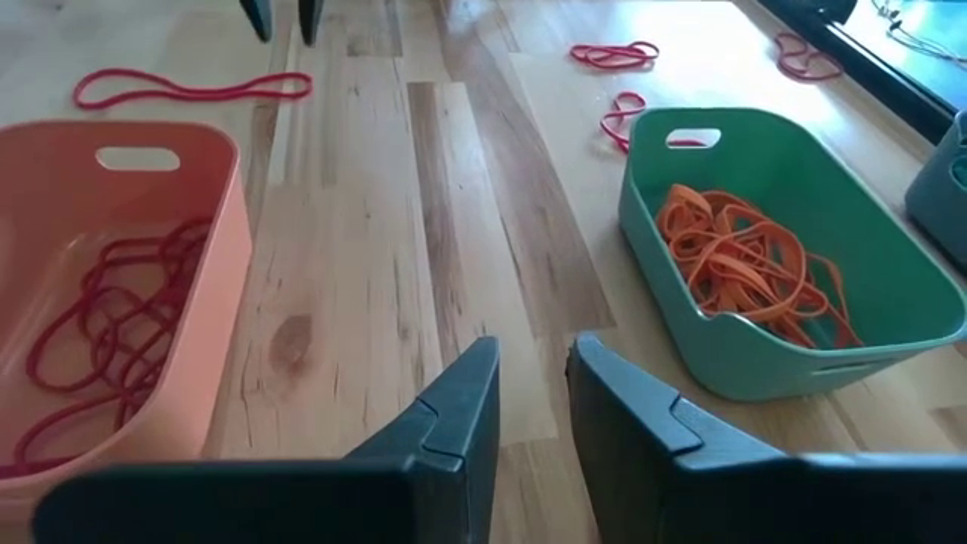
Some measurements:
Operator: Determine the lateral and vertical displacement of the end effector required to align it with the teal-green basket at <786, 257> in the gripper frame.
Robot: Right 0.138 meters, down 0.024 meters
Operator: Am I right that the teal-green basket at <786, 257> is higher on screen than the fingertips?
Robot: Yes
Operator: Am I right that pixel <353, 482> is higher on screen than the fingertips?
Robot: No
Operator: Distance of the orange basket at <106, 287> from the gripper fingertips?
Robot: Approximately 0.215 meters
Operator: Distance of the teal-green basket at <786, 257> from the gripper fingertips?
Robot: Approximately 0.197 meters
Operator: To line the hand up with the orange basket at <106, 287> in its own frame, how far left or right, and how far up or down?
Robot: Left 0.185 meters, down 0.028 meters
